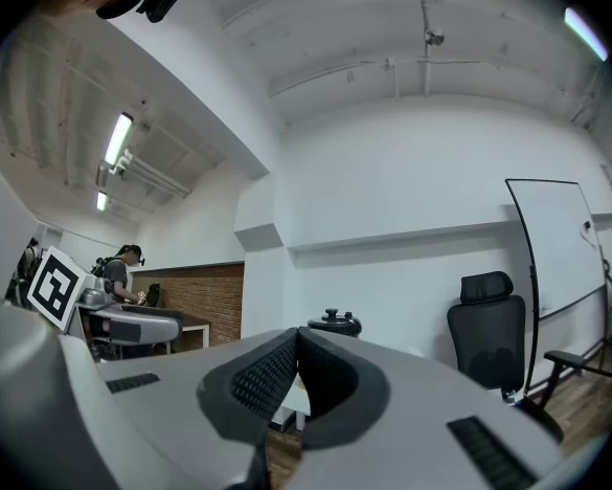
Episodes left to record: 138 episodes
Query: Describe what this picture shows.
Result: A wide-angle view over a grey gripper with dark fingers shows a white-walled room with an office chair, a whiteboard, a brick-patterned section of wall and a person standing at the left.
Query: Compute the depth difference, the surface at <330, 161> minus the surface at <364, 332>. Measure in metres. Number only.
Result: 0.3
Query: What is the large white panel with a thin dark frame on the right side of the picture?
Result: It is a whiteboard.
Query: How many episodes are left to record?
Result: There are 138 episodes left to record.
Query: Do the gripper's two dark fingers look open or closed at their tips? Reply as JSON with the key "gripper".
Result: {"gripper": "closed"}
